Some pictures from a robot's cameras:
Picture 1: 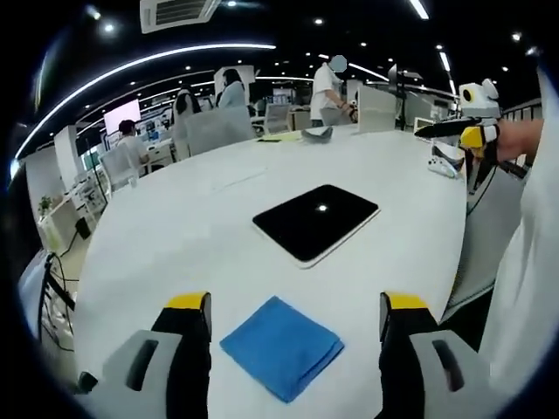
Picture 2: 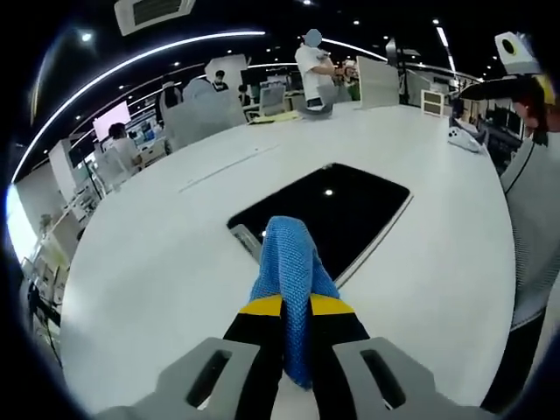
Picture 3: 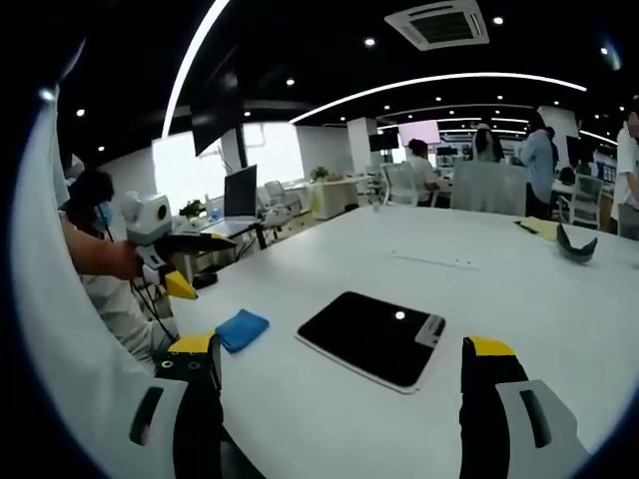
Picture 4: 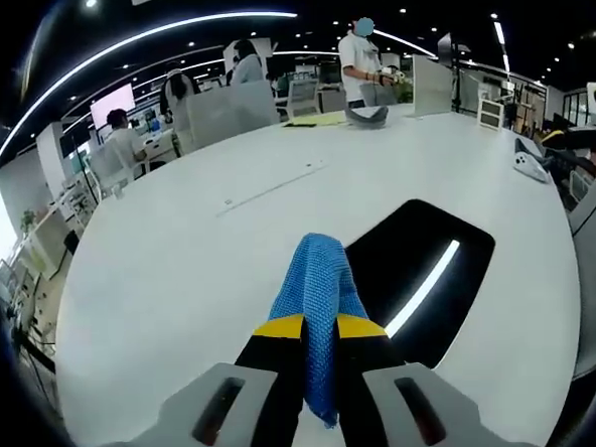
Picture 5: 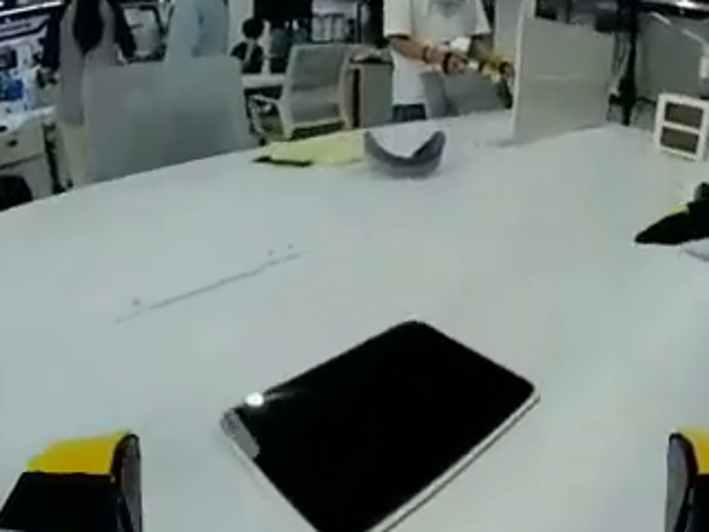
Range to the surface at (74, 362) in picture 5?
0.4 m
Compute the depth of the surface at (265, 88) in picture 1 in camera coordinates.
3.5 m
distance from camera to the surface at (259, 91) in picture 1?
3.5 m
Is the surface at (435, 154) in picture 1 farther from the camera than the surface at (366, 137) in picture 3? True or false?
false
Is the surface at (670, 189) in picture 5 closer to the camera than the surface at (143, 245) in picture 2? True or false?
false
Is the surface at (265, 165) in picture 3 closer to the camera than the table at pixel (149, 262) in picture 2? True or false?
false
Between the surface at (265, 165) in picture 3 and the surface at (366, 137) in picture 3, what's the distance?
2.9 m
